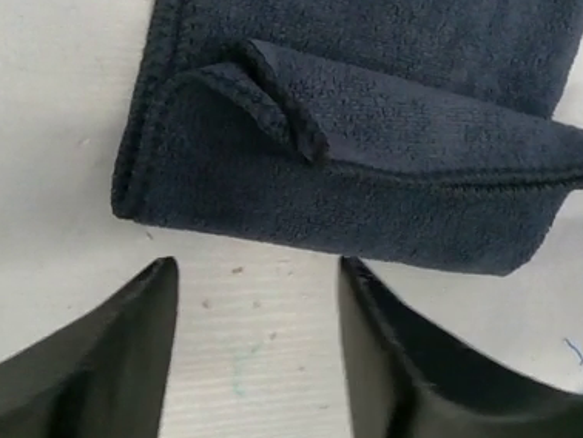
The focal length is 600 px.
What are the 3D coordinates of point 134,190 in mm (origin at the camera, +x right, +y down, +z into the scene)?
(-43, -8, 166)

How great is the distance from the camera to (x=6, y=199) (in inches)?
6.65

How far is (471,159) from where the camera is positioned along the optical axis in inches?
7.37

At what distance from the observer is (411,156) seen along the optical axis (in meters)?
0.179

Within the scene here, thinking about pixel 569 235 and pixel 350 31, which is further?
pixel 569 235

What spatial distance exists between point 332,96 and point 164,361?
8.3 cm

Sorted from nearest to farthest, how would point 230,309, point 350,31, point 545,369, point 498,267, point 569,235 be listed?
point 350,31 < point 230,309 < point 498,267 < point 569,235 < point 545,369

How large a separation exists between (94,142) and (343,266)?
0.088 meters

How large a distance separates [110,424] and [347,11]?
13.3 cm

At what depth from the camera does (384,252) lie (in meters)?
0.212

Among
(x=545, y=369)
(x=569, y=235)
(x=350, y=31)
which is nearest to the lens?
(x=350, y=31)

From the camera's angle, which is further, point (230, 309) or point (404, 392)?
point (230, 309)

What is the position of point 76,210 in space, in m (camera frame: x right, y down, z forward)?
(-0.063, -0.003, 0.177)

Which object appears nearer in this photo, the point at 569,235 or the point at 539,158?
the point at 539,158

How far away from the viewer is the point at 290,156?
7.06 inches

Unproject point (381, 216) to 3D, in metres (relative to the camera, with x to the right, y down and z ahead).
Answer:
(0.030, -0.001, 0.203)

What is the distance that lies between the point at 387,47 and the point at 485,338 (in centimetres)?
14.0

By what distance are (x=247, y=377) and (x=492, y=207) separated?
108 mm

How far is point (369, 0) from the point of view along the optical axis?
0.584 ft

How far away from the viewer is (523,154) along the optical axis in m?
0.191

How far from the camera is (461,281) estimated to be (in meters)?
0.244

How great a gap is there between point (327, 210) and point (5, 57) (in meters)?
0.103

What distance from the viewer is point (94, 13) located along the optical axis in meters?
0.157
